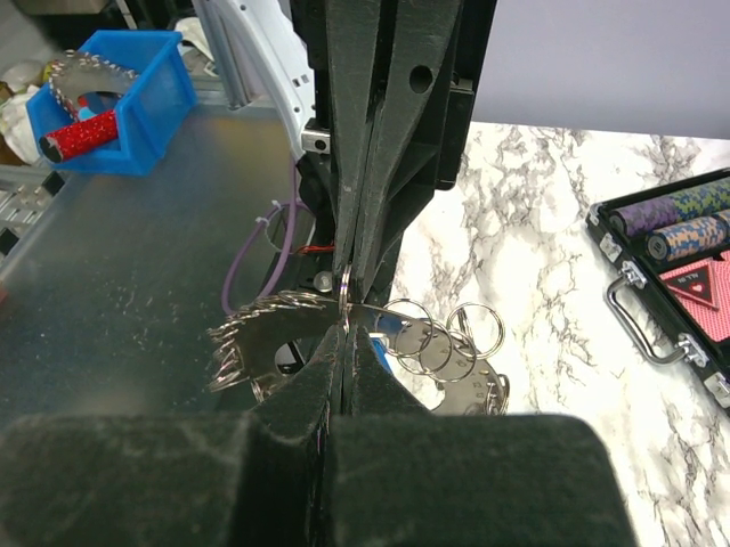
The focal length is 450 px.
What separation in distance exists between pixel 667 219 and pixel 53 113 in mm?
842

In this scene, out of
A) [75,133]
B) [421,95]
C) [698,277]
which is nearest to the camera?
[421,95]

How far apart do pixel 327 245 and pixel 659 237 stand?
0.388m

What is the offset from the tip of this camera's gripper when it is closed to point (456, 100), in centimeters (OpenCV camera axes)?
(4.3, -9.2, 3.5)

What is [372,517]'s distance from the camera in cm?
3.0

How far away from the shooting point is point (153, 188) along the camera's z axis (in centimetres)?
67.3

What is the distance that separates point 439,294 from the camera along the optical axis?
530mm

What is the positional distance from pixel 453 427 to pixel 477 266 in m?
0.531

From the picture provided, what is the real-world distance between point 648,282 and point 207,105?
731 mm

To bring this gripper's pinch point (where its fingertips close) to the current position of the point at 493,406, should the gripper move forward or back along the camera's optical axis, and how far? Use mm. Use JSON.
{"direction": "forward", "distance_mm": 48}

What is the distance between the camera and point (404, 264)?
0.559m

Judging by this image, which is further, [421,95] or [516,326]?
[516,326]

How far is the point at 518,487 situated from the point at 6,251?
0.782 metres

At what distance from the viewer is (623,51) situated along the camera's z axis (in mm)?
610

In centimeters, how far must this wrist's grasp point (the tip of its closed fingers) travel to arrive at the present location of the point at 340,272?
2.5

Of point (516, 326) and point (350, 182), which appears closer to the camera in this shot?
point (350, 182)

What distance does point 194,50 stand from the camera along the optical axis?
1.851 m

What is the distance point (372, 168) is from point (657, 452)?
1.380 ft

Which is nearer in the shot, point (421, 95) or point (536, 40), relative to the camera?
point (421, 95)

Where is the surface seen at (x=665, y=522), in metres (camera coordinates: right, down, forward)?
(0.256, 0.212, 0.381)

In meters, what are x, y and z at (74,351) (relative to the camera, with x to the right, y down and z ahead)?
(-0.345, 0.089, 0.521)

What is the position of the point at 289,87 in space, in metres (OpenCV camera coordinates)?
(-0.079, -0.189, 0.447)

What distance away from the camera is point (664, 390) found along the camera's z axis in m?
0.444

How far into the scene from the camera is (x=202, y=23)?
0.671 meters

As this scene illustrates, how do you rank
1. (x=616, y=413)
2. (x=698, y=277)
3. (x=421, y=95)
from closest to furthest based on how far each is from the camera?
(x=421, y=95) → (x=616, y=413) → (x=698, y=277)

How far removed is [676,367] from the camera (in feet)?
1.497

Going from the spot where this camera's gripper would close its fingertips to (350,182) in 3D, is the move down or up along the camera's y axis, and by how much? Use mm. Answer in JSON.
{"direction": "up", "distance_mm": 53}
